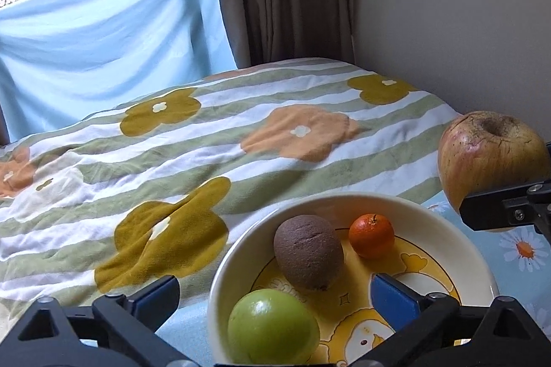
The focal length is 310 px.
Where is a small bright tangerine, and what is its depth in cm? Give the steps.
Position in the image: (371, 236)
Edge pixels: (355, 252), (388, 219)
Size in pixels = sqrt((388 - 355)^2 + (252 - 219)^2) = 47 px
Actual size: about 3.7 cm
Distance = focal length * actual size / size in pixels = 310 * 3.7 / 47 = 24.4 cm
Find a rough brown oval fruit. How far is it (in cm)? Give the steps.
Position in the image: (308, 257)
Edge pixels: (279, 265), (340, 241)
Size in pixels = sqrt((340 - 279)^2 + (265 - 241)^2) = 66 px
Actual size: about 4.7 cm
Distance = focal length * actual size / size in pixels = 310 * 4.7 / 66 = 22.1 cm
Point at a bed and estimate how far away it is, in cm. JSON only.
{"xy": [111, 184], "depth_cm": 68.4}
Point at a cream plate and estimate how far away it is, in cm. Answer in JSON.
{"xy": [475, 256], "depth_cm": 19.7}
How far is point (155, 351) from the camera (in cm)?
6.7
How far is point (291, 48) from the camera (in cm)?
129.8
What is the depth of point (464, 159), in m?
0.135
